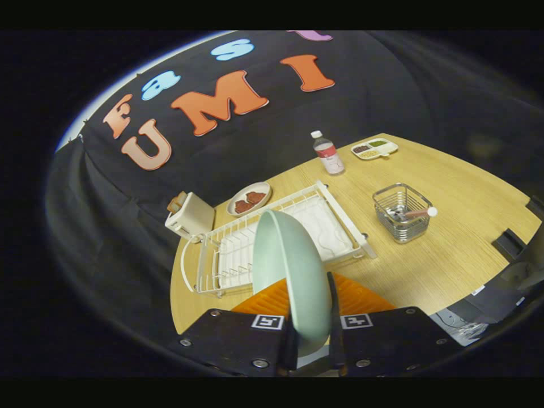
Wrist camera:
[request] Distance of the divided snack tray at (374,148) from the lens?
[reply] About 532 mm.
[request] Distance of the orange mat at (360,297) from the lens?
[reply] About 85 mm.
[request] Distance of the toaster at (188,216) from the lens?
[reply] About 591 mm.
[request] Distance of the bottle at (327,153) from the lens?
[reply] About 494 mm.
